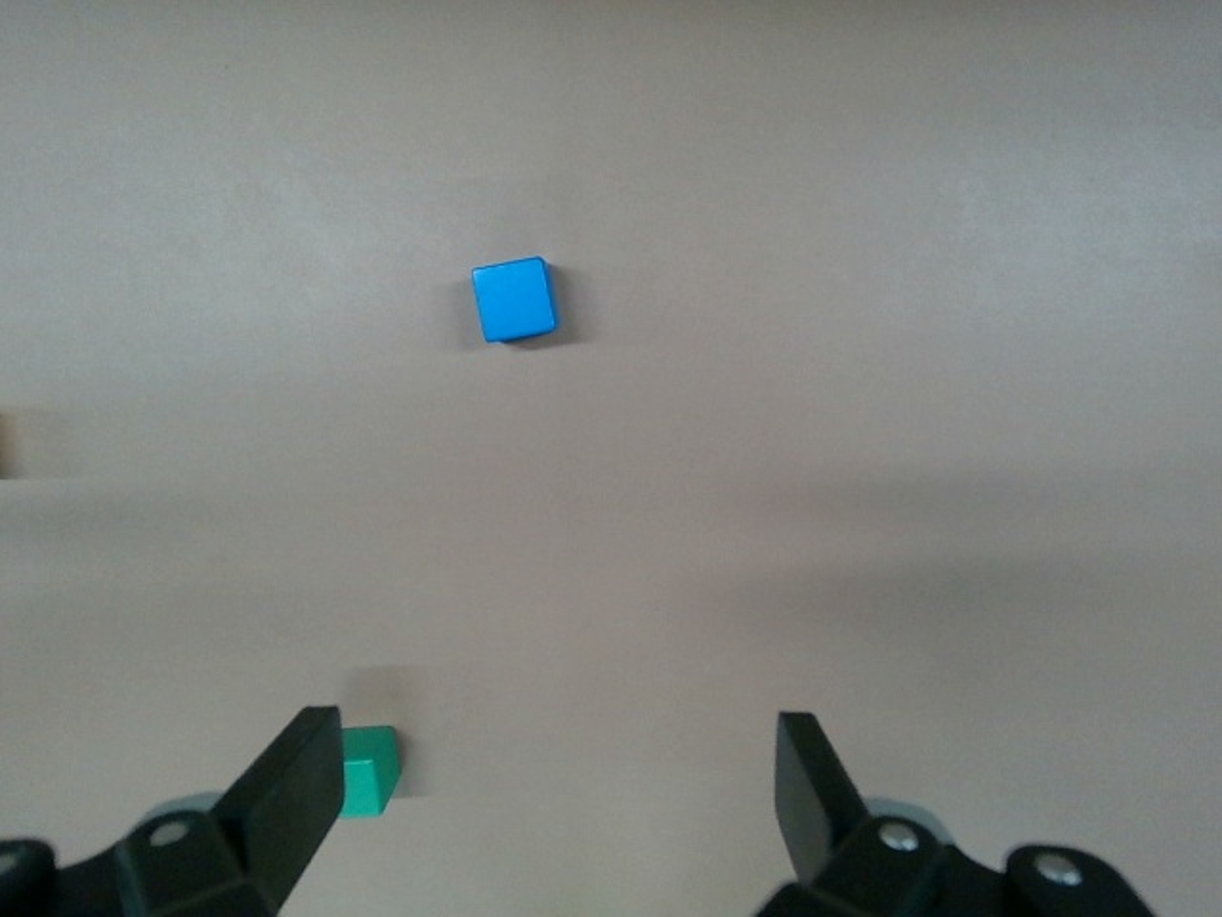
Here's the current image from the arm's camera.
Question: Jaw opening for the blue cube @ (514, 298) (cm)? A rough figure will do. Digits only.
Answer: 5

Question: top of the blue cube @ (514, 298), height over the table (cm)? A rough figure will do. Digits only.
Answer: 5

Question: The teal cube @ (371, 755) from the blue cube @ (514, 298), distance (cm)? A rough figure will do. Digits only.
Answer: 36

